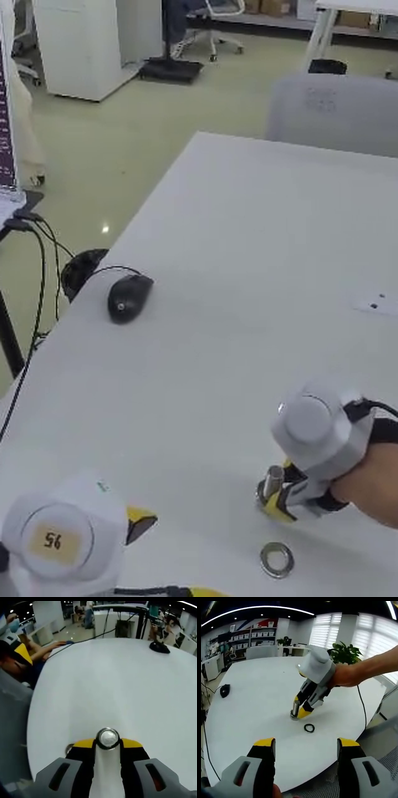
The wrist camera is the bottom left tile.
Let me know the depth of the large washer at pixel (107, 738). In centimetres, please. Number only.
7.7
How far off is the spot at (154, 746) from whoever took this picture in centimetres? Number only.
11.7
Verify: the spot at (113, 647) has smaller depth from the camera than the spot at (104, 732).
No
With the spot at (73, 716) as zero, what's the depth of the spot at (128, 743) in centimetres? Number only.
-7.7
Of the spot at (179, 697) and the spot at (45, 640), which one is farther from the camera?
spot at (45, 640)
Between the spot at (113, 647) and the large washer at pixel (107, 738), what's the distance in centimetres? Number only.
30.1
